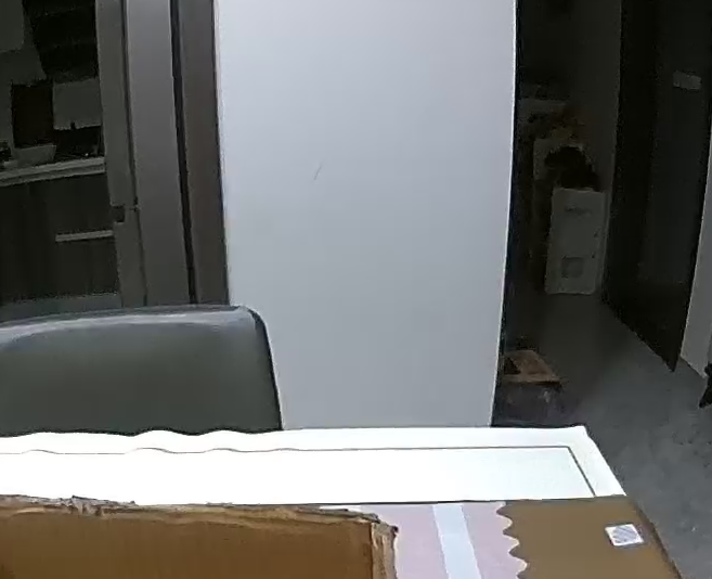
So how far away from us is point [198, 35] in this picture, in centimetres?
approximately 126.1 cm
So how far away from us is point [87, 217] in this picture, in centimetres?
approximately 331.0 cm
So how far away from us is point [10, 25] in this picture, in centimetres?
approximately 309.7 cm
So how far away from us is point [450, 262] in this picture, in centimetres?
approximately 142.3 cm
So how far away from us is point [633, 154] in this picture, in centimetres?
approximately 317.1 cm
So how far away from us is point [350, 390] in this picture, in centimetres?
approximately 150.1 cm
